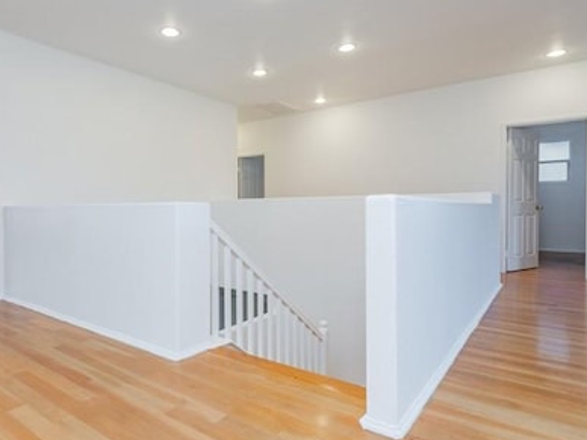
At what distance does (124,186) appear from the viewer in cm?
491

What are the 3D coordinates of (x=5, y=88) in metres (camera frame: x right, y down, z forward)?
(-2.92, -1.34, 3.57)

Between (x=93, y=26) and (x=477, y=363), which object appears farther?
(x=93, y=26)

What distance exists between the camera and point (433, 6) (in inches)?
145

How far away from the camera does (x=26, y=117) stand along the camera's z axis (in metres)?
3.76

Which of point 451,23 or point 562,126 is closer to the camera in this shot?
point 451,23

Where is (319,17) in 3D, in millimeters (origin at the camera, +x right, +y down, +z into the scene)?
(213, -1895, 3745)

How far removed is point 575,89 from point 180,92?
16.9 feet

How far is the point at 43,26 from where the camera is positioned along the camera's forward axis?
348 centimetres

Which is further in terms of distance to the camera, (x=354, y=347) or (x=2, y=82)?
(x=354, y=347)

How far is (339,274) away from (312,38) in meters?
2.55

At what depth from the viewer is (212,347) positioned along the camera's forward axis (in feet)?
8.58

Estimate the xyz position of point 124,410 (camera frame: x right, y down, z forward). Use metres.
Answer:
(-0.80, 0.89, 1.77)

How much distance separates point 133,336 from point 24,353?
2.28 feet

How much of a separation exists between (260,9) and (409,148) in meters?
3.72

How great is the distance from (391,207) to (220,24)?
9.72 feet

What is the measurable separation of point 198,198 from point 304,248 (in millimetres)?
2307

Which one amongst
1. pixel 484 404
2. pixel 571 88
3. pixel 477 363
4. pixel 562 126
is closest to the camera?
pixel 484 404

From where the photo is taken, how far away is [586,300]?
452 cm

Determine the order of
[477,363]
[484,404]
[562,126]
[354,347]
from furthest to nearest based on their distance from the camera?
1. [562,126]
2. [354,347]
3. [477,363]
4. [484,404]

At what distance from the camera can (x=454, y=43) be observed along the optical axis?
454 cm

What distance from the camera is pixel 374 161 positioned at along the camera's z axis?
6790 millimetres

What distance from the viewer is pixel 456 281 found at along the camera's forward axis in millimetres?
2846
